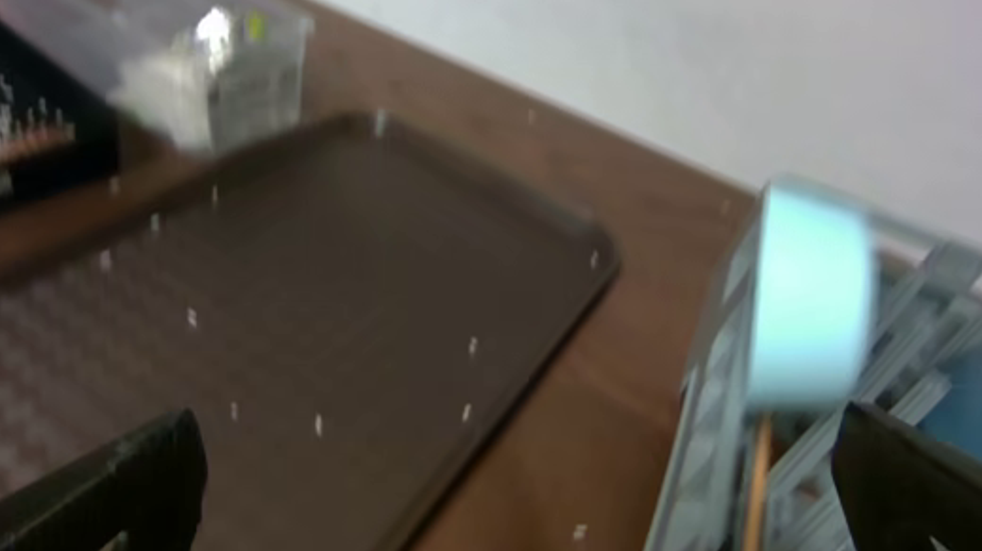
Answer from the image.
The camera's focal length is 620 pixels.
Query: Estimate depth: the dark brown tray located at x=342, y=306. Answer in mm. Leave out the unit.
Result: 412
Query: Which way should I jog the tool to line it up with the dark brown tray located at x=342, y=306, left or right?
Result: left
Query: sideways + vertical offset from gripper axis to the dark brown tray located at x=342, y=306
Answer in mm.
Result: 123 left, 144 down
